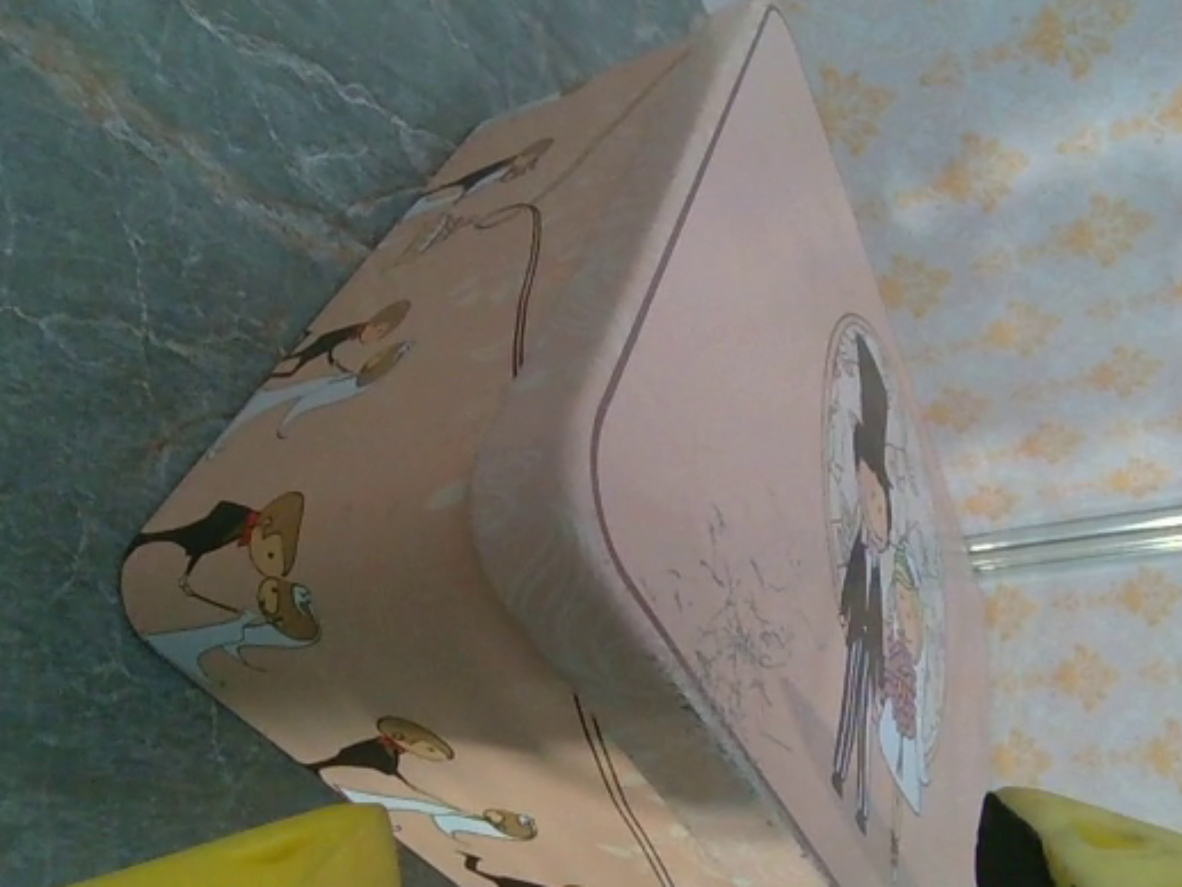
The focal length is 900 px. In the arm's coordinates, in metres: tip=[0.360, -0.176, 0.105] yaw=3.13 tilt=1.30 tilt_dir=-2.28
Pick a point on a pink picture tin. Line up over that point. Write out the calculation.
Pink picture tin: pixel (570, 552)
Going straight down, the gripper lands at: (118, 849)
Error right in the image ≈ -0.011 m (measured parallel to the ground, though from here the point appears right of the landing spot)
Error up in the image ≈ 0.030 m
Image right, in the arm's axes = (cos(yaw), sin(yaw)) = (cos(3.13), sin(3.13)) = (-1.000, 0.012)
Image up, in the arm's axes = (-sin(yaw), cos(yaw)) = (-0.012, -1.000)
Move = error right × image right + error up × image up = -0.011 × (-1.000, 0.012) + 0.030 × (-0.012, -1.000) = (0.011, -0.030) m
Goal = tip + move = (0.360, -0.176) + (0.011, -0.030) = (0.371, -0.206) m
Distance to move = √(0.011² + (-0.030)²) = 0.032 m
Already lined up (within 0.02 m)? 0.032 ≥ 0.02, so no
